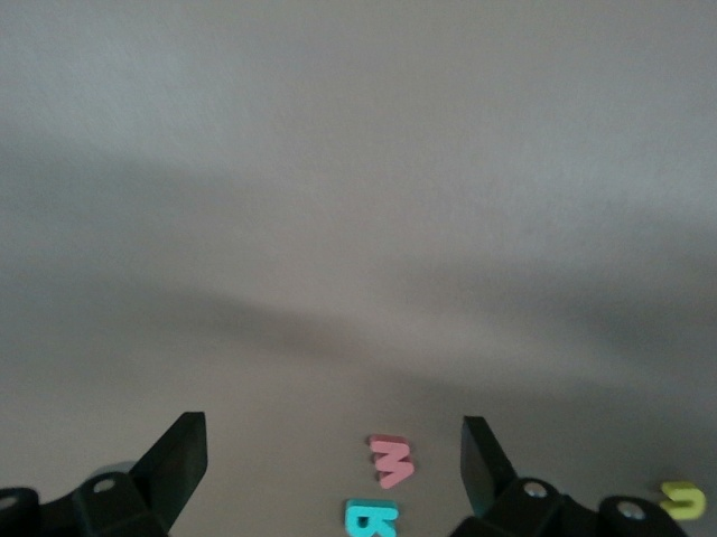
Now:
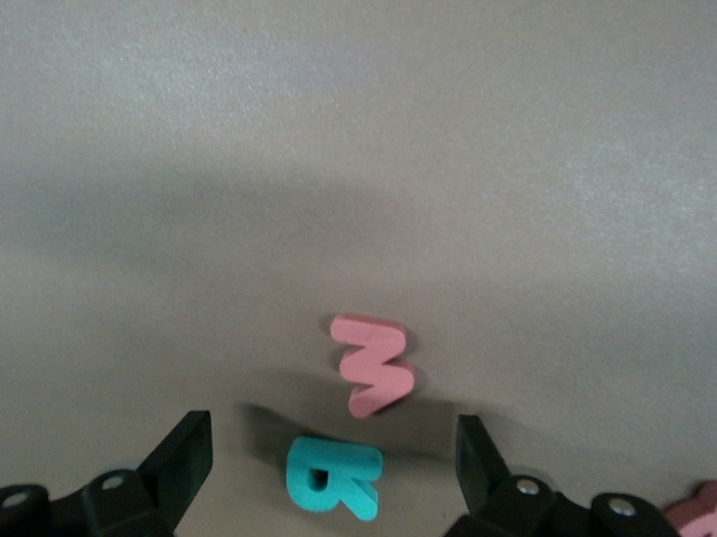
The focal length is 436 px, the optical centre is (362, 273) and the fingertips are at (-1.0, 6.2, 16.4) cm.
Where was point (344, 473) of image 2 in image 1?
[377, 517]
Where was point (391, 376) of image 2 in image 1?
[403, 467]
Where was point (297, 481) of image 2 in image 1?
[351, 524]
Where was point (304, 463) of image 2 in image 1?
[354, 514]
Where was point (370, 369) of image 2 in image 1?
[390, 464]
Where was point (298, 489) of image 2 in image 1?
[352, 528]
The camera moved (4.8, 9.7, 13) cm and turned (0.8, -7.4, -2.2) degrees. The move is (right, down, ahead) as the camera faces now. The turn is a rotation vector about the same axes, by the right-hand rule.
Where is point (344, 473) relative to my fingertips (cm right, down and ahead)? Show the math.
Same point in image 1: (377, 517)
Lens distortion: small
Corrected for the turn = (377, 517) rotated by (-0.8, 7.4, 2.2) degrees = (425, 529)
Disparity in x = 425 − 344 = 81 px
Pixels from centre = 425 − 362 = 63 px
Depth = (focal length × move right − pixels from centre × move ahead) ÷ disparity = (436 × 4.8 − 63 × 13) ÷ 81 = (2092.8 − 819) ÷ 81 = 1273.8 ÷ 81 = 15.7 cm
Right of the camera = (x − centre x) × depth ÷ focal length = (344 − 362) × 15.7 ÷ 436 = -0.6 cm
Down from the camera = (y − centre y) × depth ÷ focal length = (473 − 273) × 15.7 ÷ 436 = 7.2 cm
Offset = (right, down, depth) − fingertips = (-0.6, 7.2, 15.7) − (-1.0, 6.2, 16.4) = (0.4, 1.0, -0.7) cm
Is that point where the fingertips would close? maybe
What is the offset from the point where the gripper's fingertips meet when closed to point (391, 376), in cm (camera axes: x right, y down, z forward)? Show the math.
Same point in image 1: (403, 467)
Lens distortion: small
Corrected for the turn = (403, 467) rotated by (-0.8, 7.4, 2.2) degrees = (453, 481)
Disparity in y = 481 − 376 = 105 px
Pixels from centre = 481 − 273 = 208 px
Depth = (focal length × move down − pixels from centre × move ahead) ÷ disparity = (436 × 9.7 − 208 × 13) ÷ 105 = (4229.2 − 2704) ÷ 105 = 1525.2 ÷ 105 = 14.5 cm
Right of the camera = (x − centre x) × depth ÷ focal length = (391 − 362) × 14.5 ÷ 436 = 1.0 cm
Down from the camera = (y − centre y) × depth ÷ focal length = (376 − 273) × 14.5 ÷ 436 = 3.4 cm
Offset = (right, down, depth) − fingertips = (1.0, 3.4, 14.5) − (-1.0, 6.2, 16.4) = (2.0, -2.8, -1.9) cm
Is that point where the fingertips would close? no
